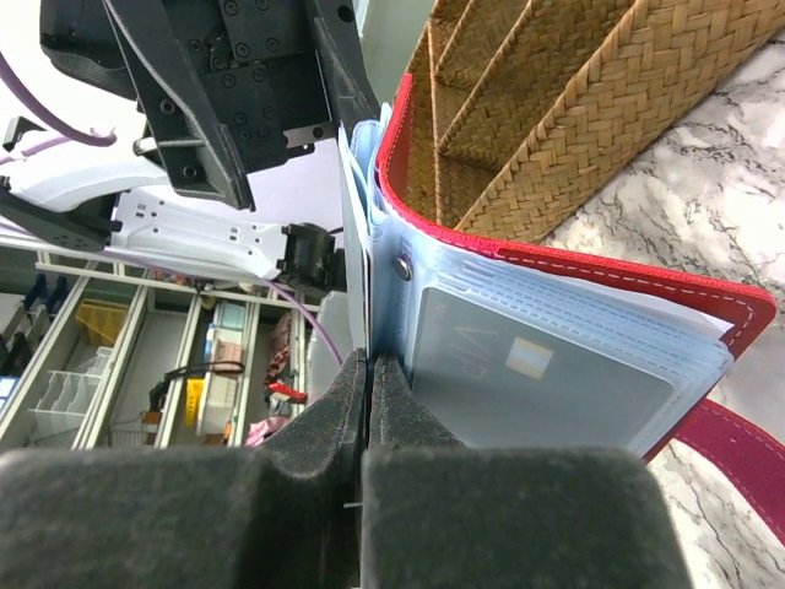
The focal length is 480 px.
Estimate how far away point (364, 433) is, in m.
0.089
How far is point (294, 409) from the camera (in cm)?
250.2
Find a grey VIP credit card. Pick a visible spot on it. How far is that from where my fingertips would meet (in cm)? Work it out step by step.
Where the fingertips would meet: pixel (377, 361), depth ≈ 14.9 cm
Grey VIP credit card: pixel (508, 385), depth ≈ 12.1 cm
Forward = object depth − fingertip depth = 12.1 − 14.9 = -2.8 cm
Right of the fingertips ≈ 3.4 cm
Down from the fingertips ≈ 0.3 cm
Total distance = √(forward² + right² + down²) = √((-2.8)² + 3.4² + 0.3²) = 4.4 cm
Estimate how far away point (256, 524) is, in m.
0.038
